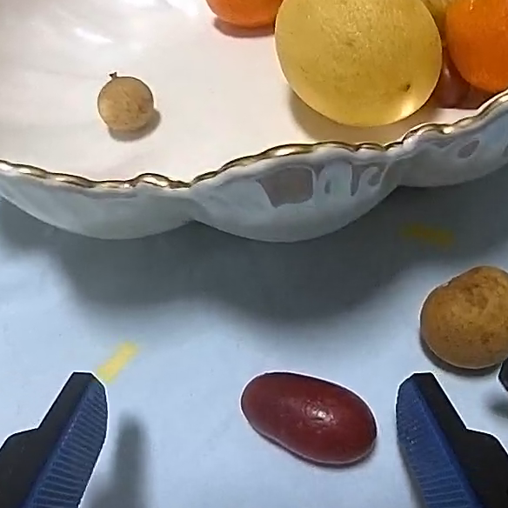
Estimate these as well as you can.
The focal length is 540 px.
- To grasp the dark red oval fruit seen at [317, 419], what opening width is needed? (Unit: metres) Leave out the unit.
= 0.019
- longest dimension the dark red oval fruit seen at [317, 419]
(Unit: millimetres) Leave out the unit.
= 34
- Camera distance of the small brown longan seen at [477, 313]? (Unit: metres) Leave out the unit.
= 0.119
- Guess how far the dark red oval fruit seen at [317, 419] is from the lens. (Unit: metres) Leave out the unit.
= 0.117
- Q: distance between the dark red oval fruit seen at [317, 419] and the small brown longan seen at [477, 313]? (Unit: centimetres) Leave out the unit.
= 4.5
